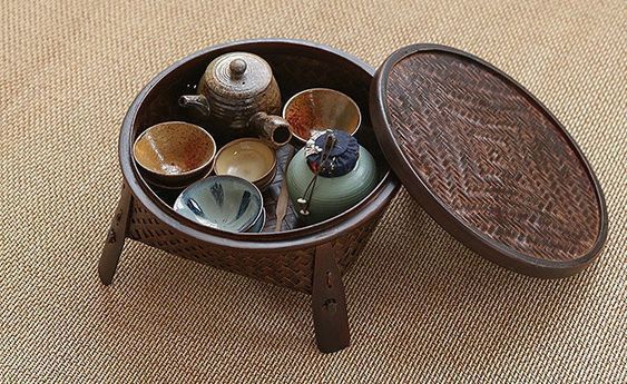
Is the stoneware teapot at x=241, y=98 small enough across to fit a 4.7 centimetres opening?
=> No.
How long does the round woven lid at x=488, y=160 measure from end to end? Roughly is fine. Write numbers in words.
=> Twenty-nine centimetres.
Looking at the green celadon jar, how wide is it? Roughly is fine. Write numbers in words.
=> Nine centimetres.
